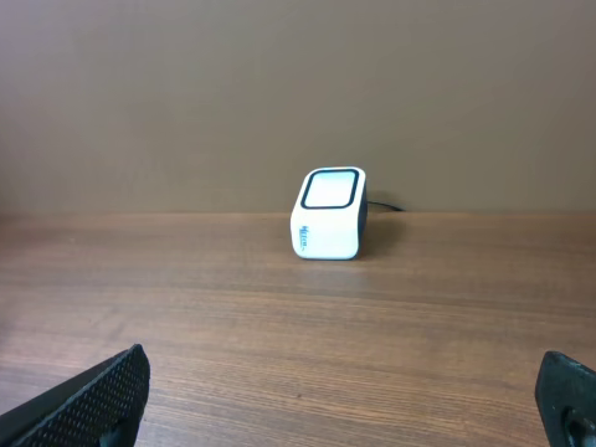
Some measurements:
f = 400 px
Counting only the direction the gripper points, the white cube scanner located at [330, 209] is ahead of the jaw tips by 15.9 inches.
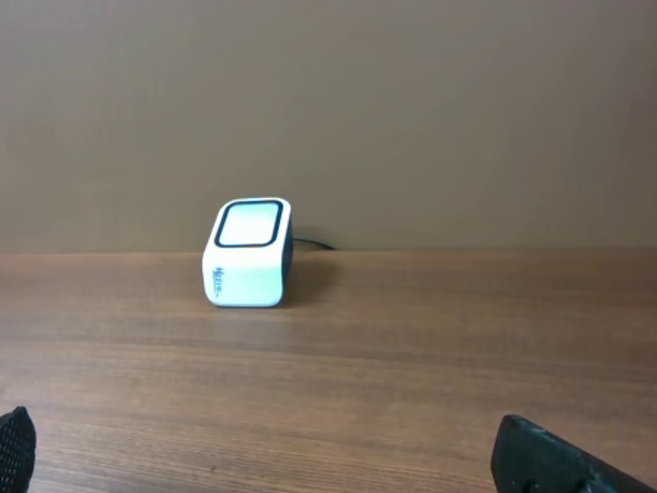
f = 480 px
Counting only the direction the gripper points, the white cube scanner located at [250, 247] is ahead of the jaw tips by 15.9 inches.
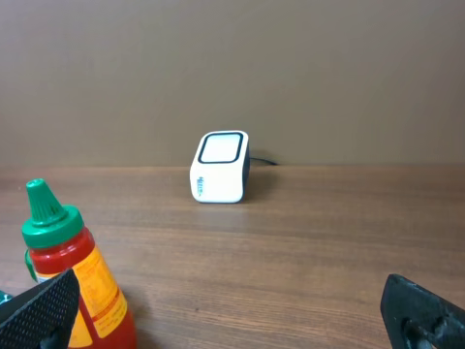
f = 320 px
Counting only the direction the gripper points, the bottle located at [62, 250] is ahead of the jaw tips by 4.1 inches.
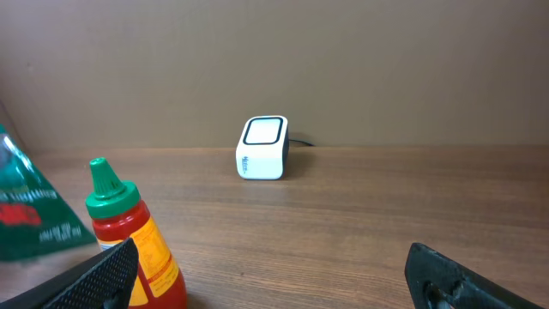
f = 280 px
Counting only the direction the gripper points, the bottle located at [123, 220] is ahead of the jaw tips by 4.1 inches.
